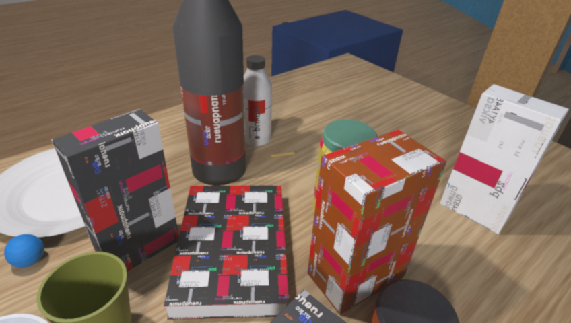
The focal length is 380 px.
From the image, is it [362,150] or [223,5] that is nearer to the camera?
[362,150]

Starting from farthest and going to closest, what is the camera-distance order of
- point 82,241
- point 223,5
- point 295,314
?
1. point 82,241
2. point 223,5
3. point 295,314

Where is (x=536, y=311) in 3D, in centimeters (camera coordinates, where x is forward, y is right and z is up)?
(44.5, 29.1, -17.3)

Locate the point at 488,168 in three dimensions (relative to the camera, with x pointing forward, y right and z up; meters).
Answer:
(0.509, 0.268, -0.009)

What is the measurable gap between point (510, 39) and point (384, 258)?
1.618 meters

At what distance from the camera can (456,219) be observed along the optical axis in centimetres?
56.1

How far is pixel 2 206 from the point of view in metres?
0.526

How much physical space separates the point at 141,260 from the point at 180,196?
12.5 cm

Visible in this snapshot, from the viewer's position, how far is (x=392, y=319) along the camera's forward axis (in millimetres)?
392

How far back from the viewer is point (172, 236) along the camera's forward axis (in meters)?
0.492

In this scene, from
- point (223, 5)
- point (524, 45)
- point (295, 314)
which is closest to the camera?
point (295, 314)

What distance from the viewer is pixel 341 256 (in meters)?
0.389

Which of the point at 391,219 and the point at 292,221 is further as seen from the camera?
the point at 292,221

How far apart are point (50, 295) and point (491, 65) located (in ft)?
6.172

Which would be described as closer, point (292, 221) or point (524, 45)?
point (292, 221)

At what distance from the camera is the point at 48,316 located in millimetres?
325

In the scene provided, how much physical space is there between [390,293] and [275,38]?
138.6 cm

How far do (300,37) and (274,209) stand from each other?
1.133 metres

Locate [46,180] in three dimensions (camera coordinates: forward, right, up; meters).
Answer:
(0.586, -0.364, -0.028)

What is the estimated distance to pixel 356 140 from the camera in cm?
47.1

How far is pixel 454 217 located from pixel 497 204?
0.205 feet

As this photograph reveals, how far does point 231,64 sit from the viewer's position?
493mm

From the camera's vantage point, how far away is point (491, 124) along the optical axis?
482mm
